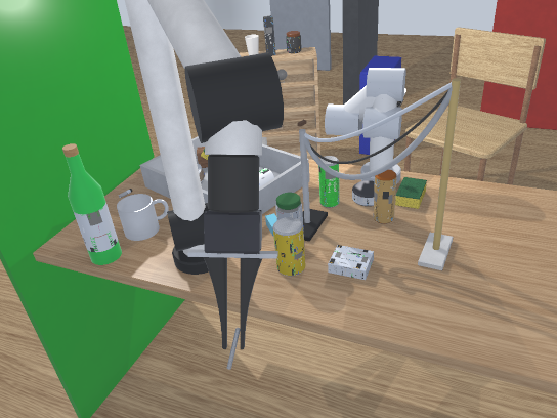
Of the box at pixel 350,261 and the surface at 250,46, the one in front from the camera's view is the box at pixel 350,261.
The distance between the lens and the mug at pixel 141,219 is 4.3 ft.
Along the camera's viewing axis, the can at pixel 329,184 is 4.4 ft out.
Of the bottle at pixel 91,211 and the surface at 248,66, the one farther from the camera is the bottle at pixel 91,211.
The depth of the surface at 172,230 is 3.7 ft.
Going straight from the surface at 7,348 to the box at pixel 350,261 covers 5.5 ft.
